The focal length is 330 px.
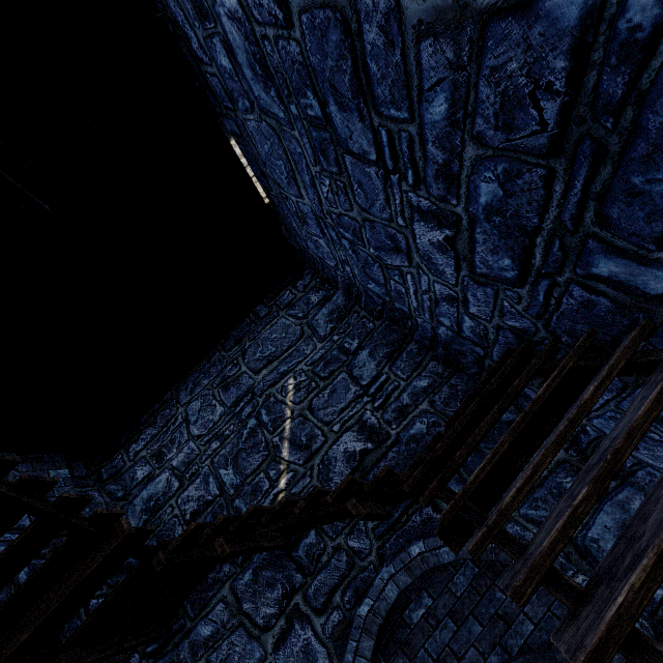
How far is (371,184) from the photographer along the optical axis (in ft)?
11.2

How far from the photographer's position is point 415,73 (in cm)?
213

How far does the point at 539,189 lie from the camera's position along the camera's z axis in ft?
6.93

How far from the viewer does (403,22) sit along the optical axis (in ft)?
6.39

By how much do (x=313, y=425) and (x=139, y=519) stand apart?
3.45m

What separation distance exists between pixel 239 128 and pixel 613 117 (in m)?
4.51

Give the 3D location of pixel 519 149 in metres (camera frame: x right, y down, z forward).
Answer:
(1.14, -1.11, 2.02)

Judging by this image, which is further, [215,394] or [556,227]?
[215,394]

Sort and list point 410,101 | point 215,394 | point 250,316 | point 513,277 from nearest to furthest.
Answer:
1. point 410,101
2. point 513,277
3. point 215,394
4. point 250,316

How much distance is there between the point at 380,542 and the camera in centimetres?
449

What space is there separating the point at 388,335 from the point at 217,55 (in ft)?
14.7

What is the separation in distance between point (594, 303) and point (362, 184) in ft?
7.77

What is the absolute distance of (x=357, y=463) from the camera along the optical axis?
5.06 meters

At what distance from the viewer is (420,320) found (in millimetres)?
5199

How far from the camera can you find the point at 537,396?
7.77 feet

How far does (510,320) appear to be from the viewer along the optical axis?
3.43 m

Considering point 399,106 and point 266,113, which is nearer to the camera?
point 399,106

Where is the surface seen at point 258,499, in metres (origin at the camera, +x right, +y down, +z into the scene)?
(-1.16, 2.67, 5.26)

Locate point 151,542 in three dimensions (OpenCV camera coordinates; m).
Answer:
(-2.96, 3.48, 5.46)

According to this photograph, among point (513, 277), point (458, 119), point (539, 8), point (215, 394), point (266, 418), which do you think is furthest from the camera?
point (215, 394)

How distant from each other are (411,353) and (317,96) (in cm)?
392

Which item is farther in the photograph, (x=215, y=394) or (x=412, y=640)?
(x=215, y=394)

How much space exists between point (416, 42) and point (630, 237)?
1704 millimetres
